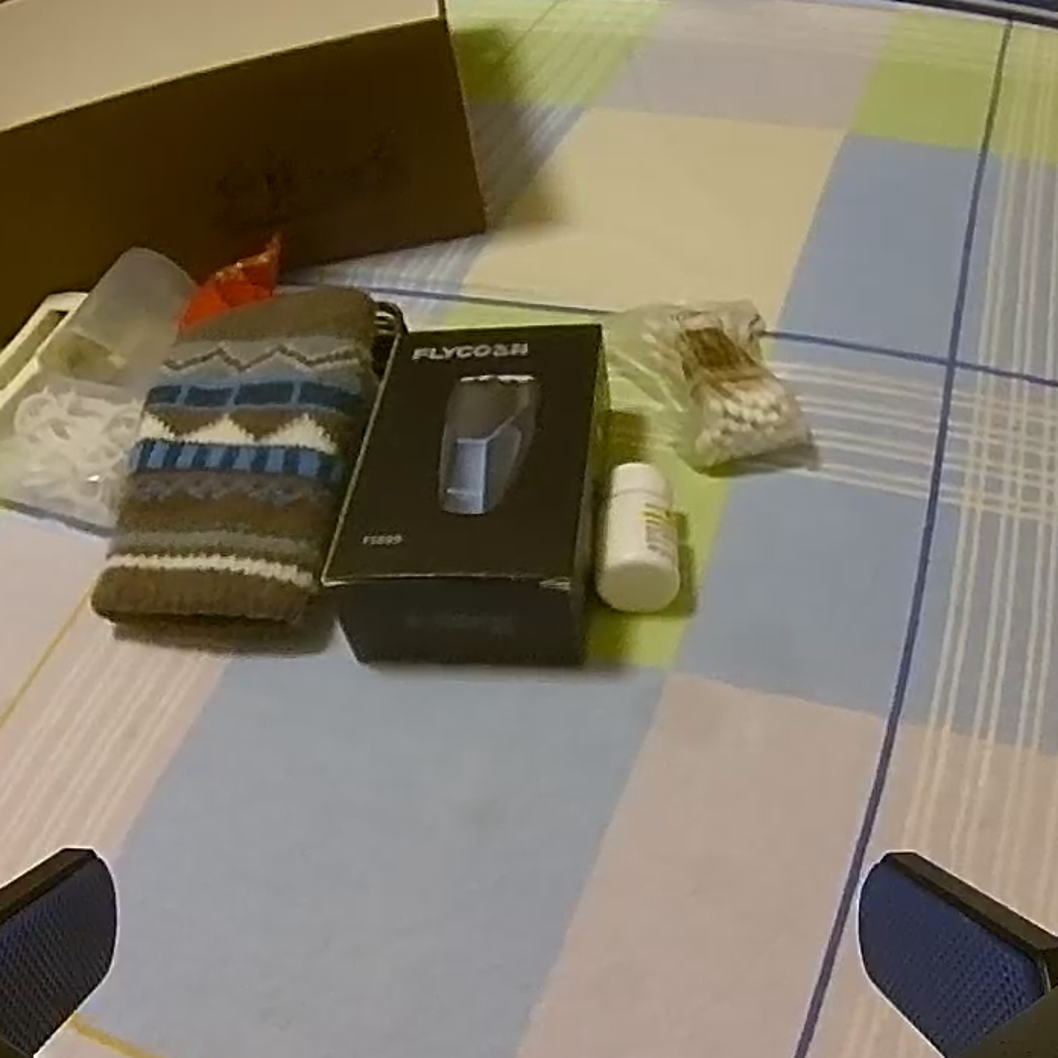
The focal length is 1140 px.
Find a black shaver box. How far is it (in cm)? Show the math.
Position in the image: (461, 555)
Edge pixels: (351, 482), (596, 501)
Apparent size = √((596 - 351)² + (501 - 482)²) = 246 px
Physical size ≈ 8.2 cm
Distance = focal length · physical size / apparent size = 1140 · 8.2 / 246 = 38.0 cm
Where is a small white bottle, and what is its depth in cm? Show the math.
Position in the image: (639, 528)
Edge pixels: (638, 462), (638, 611)
Apparent size = 611 - 462 = 149 px
Physical size ≈ 5.2 cm
Distance = focal length · physical size / apparent size = 1140 · 5.2 / 149 = 39.8 cm
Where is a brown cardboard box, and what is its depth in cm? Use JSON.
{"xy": [207, 88], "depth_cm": 45.2}
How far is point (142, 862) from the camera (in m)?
0.345
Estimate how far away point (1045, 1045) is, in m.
0.070
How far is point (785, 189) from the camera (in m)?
0.523
